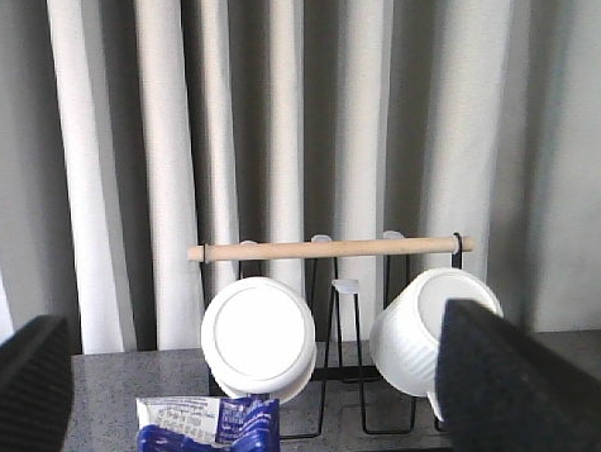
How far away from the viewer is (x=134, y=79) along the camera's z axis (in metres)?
0.63

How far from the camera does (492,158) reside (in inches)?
25.66

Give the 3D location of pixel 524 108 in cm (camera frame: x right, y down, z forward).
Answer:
(24.1, -12.7, 68.0)

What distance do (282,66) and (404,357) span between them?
0.28 meters

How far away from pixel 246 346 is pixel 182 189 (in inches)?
8.56

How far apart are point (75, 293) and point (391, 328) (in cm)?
38.8

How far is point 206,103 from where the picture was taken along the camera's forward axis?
59.0 centimetres

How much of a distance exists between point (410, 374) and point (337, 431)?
0.11m

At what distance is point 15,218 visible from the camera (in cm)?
64.0

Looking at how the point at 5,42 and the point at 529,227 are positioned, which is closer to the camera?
the point at 5,42

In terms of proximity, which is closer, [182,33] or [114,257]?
[182,33]

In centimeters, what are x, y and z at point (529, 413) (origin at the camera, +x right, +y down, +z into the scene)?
(3.0, 2.4, 8.4)

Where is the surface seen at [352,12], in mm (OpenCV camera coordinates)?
(49, -203, 582)

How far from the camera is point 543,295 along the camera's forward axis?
75.8 cm

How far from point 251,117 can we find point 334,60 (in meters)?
0.10

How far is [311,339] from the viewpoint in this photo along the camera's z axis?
47.2 centimetres

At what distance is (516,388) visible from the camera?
0.09 m

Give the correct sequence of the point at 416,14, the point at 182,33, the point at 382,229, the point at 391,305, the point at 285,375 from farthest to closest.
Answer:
the point at 382,229, the point at 416,14, the point at 182,33, the point at 391,305, the point at 285,375

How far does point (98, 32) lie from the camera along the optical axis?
0.58 metres

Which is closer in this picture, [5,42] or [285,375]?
[285,375]

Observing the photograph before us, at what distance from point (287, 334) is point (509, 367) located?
385mm

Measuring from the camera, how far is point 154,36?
566 mm

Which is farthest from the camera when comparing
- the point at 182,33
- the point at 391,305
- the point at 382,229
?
the point at 382,229
